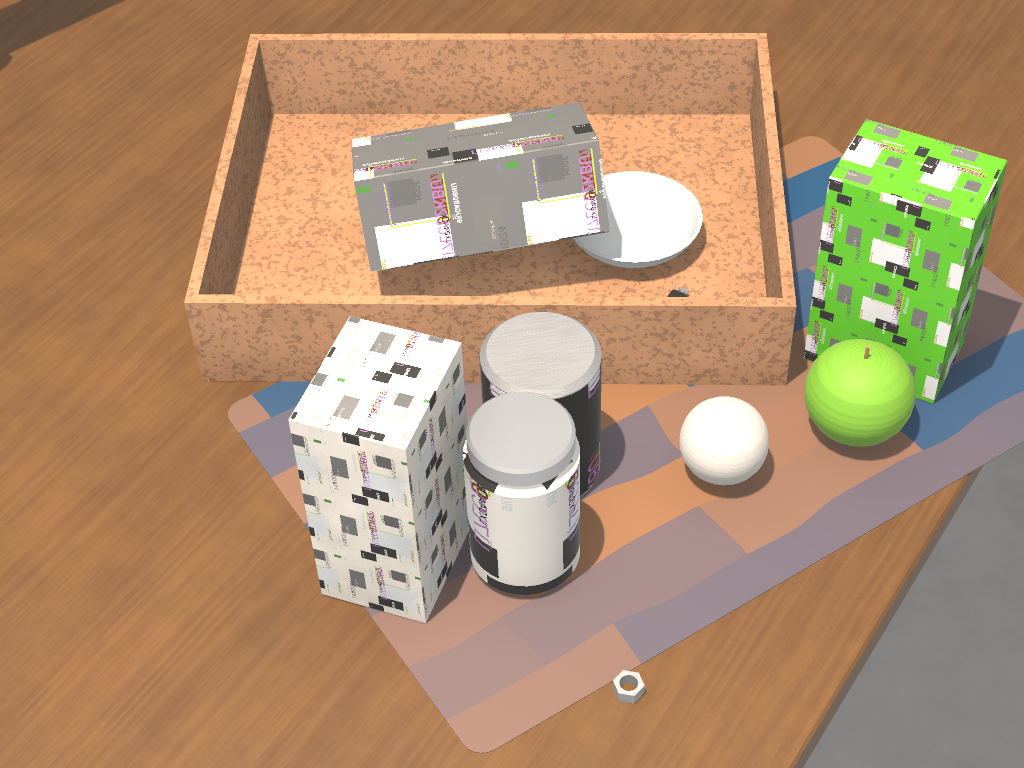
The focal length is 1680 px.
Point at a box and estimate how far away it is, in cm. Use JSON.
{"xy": [903, 248], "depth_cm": 104.5}
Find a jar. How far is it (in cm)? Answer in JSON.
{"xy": [522, 492], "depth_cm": 95.1}
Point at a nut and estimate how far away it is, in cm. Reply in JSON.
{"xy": [631, 679], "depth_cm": 97.8}
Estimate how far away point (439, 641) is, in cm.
100.5
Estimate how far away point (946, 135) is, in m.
1.315
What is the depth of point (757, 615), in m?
1.012
